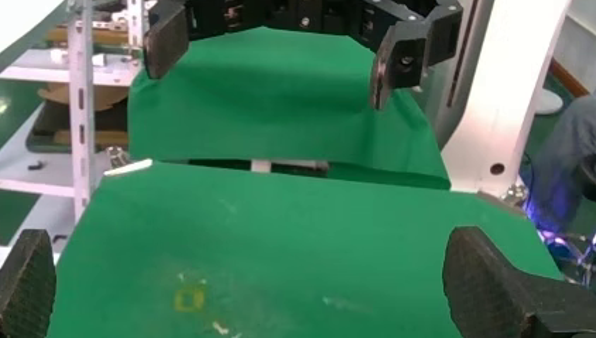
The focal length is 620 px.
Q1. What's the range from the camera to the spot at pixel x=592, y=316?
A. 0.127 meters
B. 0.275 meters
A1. A.

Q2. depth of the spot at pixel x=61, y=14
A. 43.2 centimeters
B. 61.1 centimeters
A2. B.

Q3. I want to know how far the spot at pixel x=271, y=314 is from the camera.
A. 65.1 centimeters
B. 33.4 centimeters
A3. A.

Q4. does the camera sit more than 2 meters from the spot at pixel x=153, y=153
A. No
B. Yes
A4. A.

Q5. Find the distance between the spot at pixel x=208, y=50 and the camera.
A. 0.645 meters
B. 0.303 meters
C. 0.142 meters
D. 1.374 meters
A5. D.

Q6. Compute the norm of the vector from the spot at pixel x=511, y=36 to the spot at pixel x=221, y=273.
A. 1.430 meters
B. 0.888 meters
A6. A.

